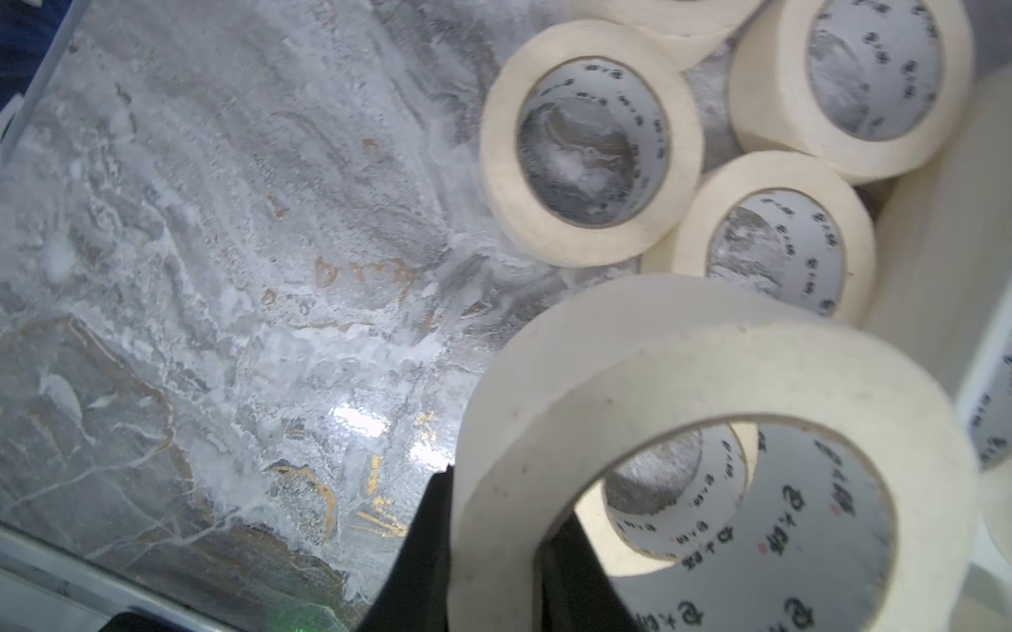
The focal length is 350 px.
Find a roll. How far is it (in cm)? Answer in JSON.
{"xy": [592, 135], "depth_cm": 21.5}
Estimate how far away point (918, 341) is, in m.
0.156
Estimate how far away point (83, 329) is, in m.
0.193
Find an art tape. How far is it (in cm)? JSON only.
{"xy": [830, 564], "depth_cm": 9.0}
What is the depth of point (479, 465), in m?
0.075
